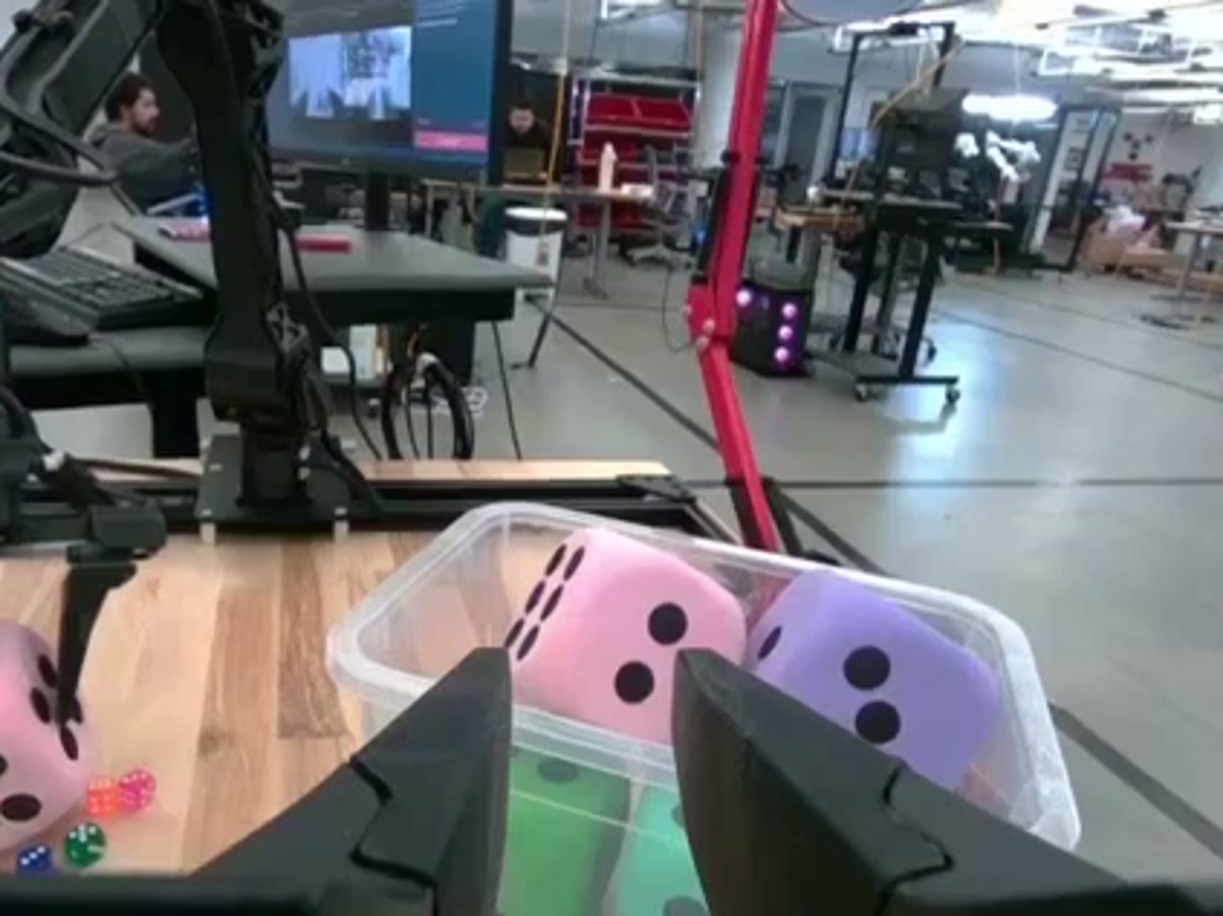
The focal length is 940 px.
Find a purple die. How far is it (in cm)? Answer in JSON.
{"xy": [845, 651], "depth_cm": 35.5}
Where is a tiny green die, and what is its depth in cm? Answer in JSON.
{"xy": [88, 836], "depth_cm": 43.7}
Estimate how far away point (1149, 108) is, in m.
5.518
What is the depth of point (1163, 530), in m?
3.362
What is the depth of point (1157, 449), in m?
4.246
